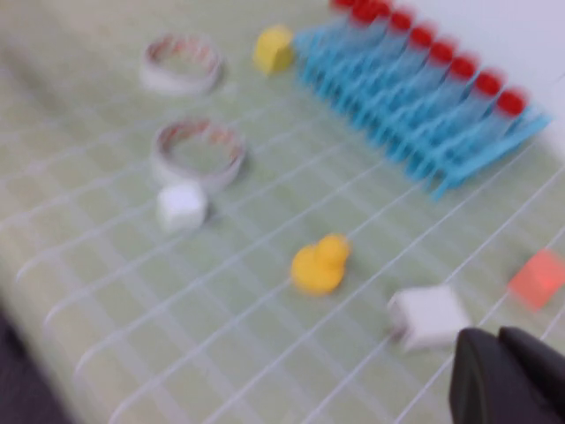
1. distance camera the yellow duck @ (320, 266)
0.466m
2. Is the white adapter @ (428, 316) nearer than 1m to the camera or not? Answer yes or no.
Yes
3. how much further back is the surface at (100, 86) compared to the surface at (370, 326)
0.132m
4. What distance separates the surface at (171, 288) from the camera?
0.452m
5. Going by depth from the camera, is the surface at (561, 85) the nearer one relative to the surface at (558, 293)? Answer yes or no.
No
